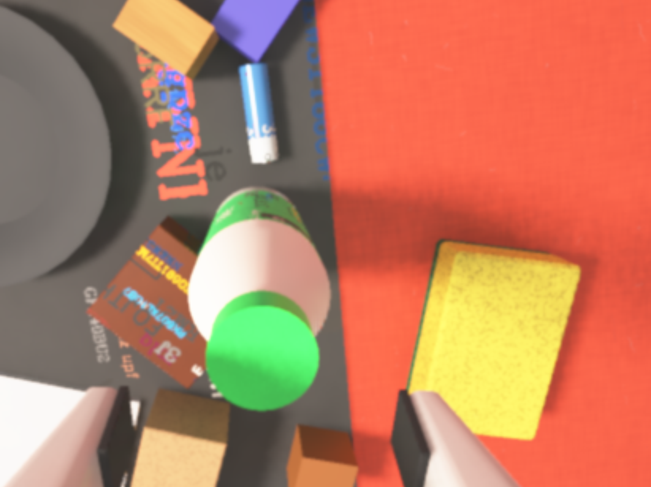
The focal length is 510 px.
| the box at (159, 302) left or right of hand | left |
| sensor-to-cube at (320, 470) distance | 29 centimetres |
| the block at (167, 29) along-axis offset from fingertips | 17 centimetres |
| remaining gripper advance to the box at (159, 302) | 14 centimetres |
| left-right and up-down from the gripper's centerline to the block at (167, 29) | left by 5 centimetres, up by 7 centimetres |
